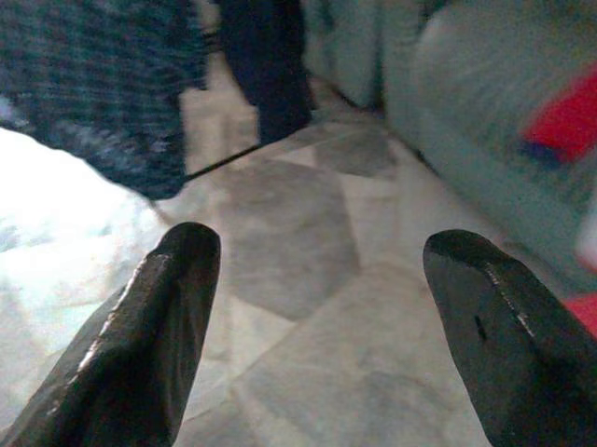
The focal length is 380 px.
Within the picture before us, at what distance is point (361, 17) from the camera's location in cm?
81.0

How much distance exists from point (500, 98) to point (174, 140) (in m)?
0.436

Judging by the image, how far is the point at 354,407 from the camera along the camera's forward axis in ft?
1.920

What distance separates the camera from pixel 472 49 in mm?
545

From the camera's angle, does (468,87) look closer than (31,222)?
Yes

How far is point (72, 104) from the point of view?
326 millimetres

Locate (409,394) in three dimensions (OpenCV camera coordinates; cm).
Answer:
(17.4, 27.2, 58.8)

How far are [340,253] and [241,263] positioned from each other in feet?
0.686

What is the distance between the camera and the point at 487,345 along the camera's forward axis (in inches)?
2.69

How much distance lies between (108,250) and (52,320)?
0.576ft

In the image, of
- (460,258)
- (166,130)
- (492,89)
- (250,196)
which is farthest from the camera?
(250,196)

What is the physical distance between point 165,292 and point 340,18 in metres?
0.945

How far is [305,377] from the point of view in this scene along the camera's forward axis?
623 millimetres

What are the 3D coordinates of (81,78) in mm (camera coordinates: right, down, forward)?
(-194, -128, 333)

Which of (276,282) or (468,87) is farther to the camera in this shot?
(276,282)

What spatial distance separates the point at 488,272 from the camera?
0.069m

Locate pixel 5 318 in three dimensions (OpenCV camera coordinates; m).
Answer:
(-0.594, 0.194, 0.754)

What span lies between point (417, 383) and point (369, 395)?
0.259 feet

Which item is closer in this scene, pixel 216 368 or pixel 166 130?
pixel 166 130

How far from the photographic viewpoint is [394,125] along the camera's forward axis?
935mm

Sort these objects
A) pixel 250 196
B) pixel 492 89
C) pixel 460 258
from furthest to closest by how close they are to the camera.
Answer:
pixel 250 196
pixel 492 89
pixel 460 258

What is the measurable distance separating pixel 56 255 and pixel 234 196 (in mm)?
419

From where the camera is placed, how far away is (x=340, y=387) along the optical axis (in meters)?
0.606
